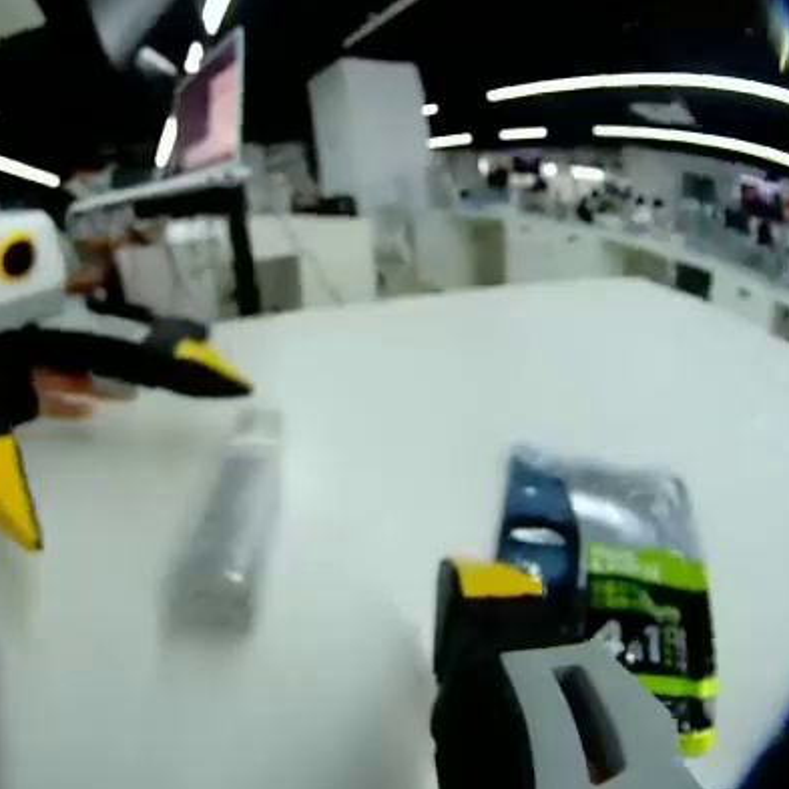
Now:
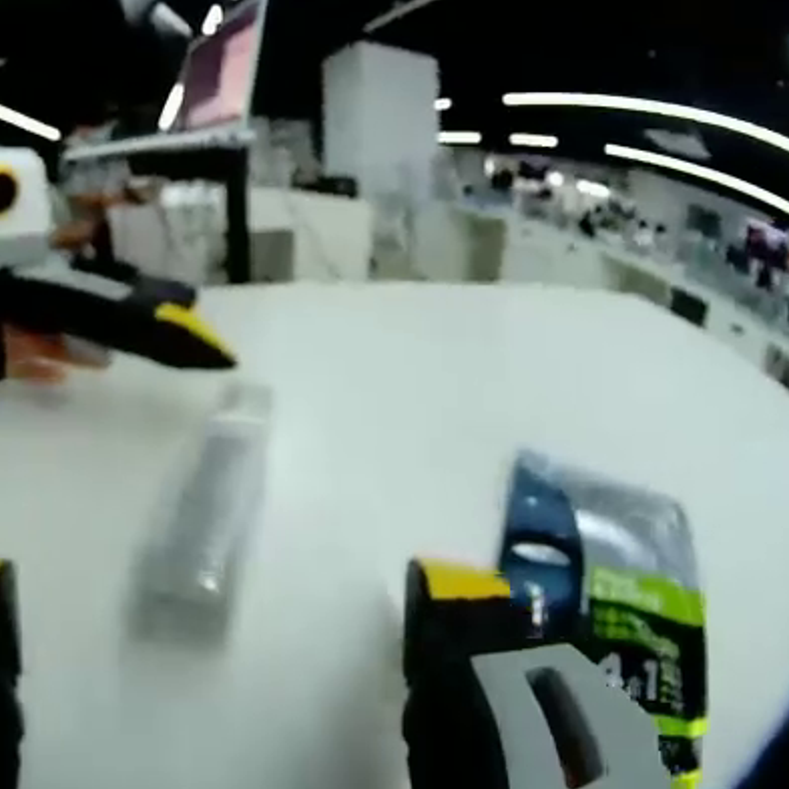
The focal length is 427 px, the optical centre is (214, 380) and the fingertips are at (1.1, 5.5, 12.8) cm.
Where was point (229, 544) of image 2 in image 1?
[249, 553]
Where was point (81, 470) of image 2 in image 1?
[114, 496]
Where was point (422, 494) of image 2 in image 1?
[427, 497]
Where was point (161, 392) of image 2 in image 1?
[182, 421]
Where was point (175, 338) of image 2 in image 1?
[194, 372]
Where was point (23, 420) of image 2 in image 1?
[57, 456]
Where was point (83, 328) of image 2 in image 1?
[107, 367]
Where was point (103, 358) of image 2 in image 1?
[128, 393]
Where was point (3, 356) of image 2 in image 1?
[35, 398]
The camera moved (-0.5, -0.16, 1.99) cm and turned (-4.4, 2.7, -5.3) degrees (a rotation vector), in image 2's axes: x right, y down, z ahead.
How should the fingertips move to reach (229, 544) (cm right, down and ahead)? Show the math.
Match in image 1: (249, 553)
Lens distortion: too large to triangulate
Depth ≈ 13.2 cm
Right of the camera ≈ 0.5 cm
Down from the camera ≈ 5.4 cm
Offset = (right, down, depth) - fingertips = (0.5, 5.4, 13.2) - (1.1, 5.5, 12.8) = (-0.6, -0.1, 0.4) cm
Between the fingers? yes
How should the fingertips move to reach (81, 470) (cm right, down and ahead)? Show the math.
Match in image 1: (114, 496)
Lens distortion: too large to triangulate
Depth ≈ 19.4 cm
Right of the camera ≈ -6.4 cm
Down from the camera ≈ 4.3 cm
Offset = (right, down, depth) - fingertips = (-6.4, 4.3, 19.4) - (1.1, 5.5, 12.8) = (-7.5, -1.2, 6.6) cm
Between the fingers? no
